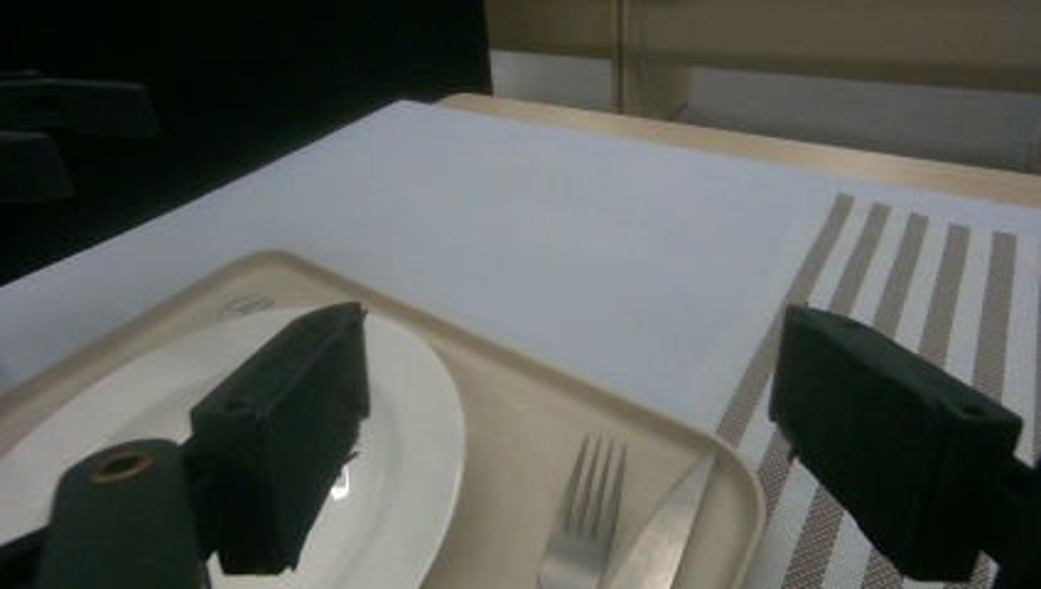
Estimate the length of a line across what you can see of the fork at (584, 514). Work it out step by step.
Actual size ≈ 2.2 cm
Opposite edges: (562, 509), (615, 522)
Apparent size = sqrt((615 - 562)^2 + (522 - 509)^2) = 55 px
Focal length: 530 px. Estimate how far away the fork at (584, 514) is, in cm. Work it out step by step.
Distance from the camera = focal length * actual size / apparent size = 530 * 2.2 / 55 = 21.2 cm
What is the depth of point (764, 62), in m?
1.41
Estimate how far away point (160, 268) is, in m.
0.41
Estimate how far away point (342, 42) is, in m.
0.97
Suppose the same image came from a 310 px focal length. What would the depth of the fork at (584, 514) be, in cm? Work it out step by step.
Distance from the camera = focal length * actual size / apparent size = 310 * 2.2 / 55 = 12.4 cm
